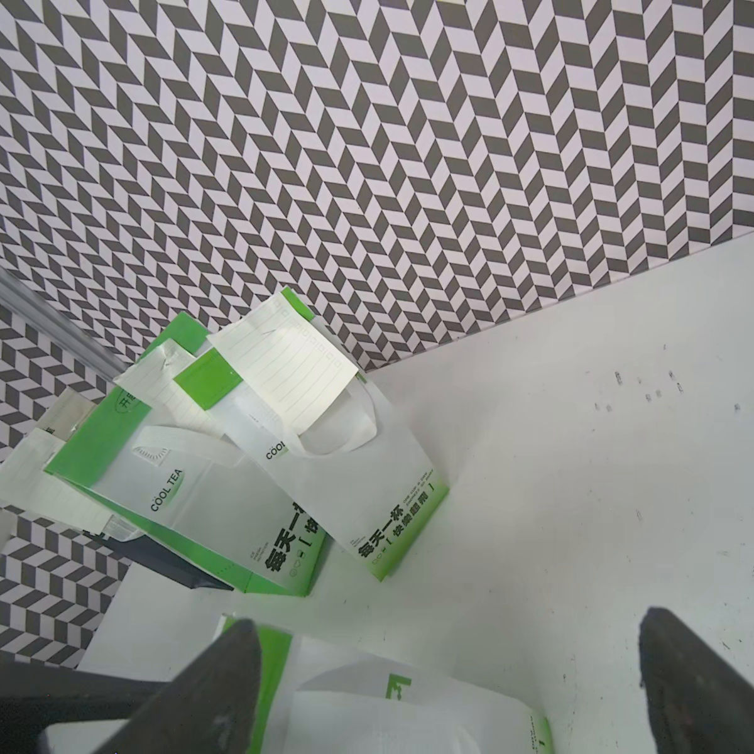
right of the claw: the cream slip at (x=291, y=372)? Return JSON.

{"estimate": false}

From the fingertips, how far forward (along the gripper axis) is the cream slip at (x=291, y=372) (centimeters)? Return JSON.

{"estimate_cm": 26}

